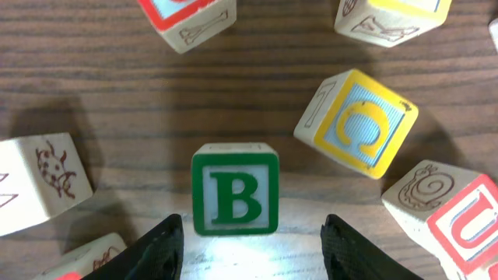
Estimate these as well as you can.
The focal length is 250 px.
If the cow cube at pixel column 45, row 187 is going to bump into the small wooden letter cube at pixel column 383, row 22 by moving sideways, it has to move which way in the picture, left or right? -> right
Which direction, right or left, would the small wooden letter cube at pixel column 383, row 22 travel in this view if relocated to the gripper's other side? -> left
